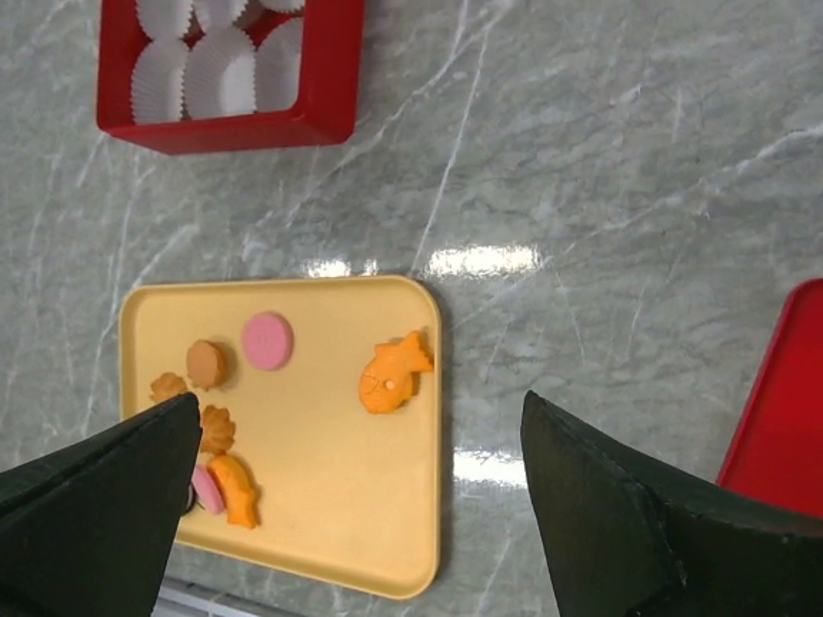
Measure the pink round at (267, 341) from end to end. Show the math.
Real size ≈ 4.3 cm
Edge pixels: (267, 313), (267, 369)
Size in pixels = 369 - 313 = 56 px
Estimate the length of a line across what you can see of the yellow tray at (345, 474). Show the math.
Real size ≈ 22.2 cm
Edge pixels: (280, 282), (280, 569)
Size in pixels = 569 - 282 = 287 px
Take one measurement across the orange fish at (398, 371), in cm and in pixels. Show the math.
Real size ≈ 5.2 cm
Edge pixels: (358, 389), (428, 358)
Size in pixels = √((428 - 358)² + (389 - 358)²) = 77 px
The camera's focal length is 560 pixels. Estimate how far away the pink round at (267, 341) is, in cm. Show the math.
Distance from the camera = focal length × real size / size in pixels = 560 × 4.3 / 56 = 43.0 cm
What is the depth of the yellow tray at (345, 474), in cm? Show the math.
Distance from the camera = focal length × real size / size in pixels = 560 × 22.2 / 287 = 43.3 cm
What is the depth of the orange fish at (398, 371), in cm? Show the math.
Distance from the camera = focal length × real size / size in pixels = 560 × 5.2 / 77 = 37.8 cm
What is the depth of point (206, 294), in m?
0.47
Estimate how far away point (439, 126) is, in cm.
37.1
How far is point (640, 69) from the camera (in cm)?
31.4
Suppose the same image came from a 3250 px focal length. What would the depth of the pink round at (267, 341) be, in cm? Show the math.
Distance from the camera = focal length × real size / size in pixels = 3250 × 4.3 / 56 = 249.6 cm
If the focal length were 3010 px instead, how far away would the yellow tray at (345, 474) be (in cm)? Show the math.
Distance from the camera = focal length × real size / size in pixels = 3010 × 22.2 / 287 = 232.8 cm
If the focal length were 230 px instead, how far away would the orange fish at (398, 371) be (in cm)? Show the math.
Distance from the camera = focal length × real size / size in pixels = 230 × 5.2 / 77 = 15.5 cm
